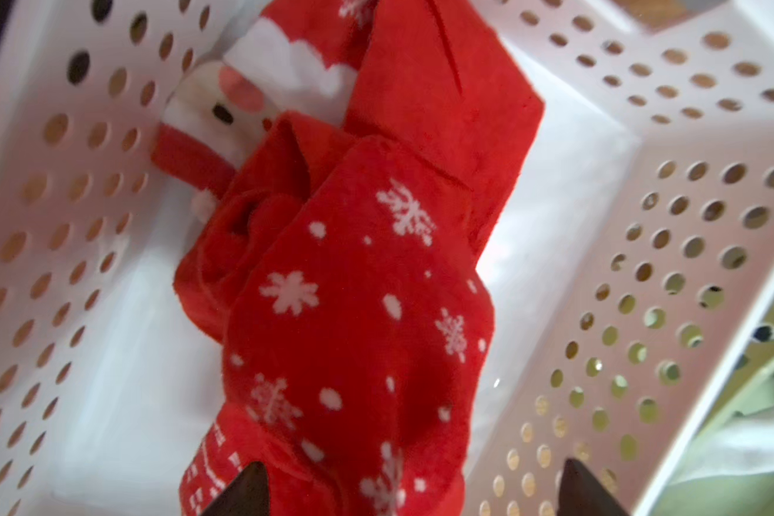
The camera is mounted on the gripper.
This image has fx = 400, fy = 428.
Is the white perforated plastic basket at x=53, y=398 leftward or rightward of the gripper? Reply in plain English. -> To line up with the white perforated plastic basket at x=53, y=398, the gripper must shift left.
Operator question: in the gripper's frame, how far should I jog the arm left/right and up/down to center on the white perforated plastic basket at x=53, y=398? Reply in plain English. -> To center the white perforated plastic basket at x=53, y=398 on the tool axis, the gripper moves 13.6 cm left and 2.5 cm down.
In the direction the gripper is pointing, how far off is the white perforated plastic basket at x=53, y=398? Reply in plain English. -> The approach depth from the fingertips to the white perforated plastic basket at x=53, y=398 is about 4.9 cm.
